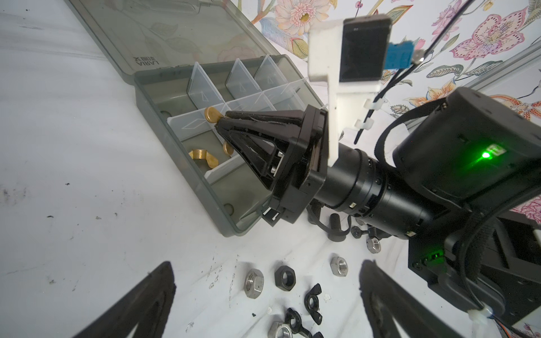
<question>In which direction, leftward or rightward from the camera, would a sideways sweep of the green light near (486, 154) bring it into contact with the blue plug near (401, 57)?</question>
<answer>leftward</answer>
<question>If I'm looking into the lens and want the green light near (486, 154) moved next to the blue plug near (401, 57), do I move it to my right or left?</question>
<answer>right</answer>
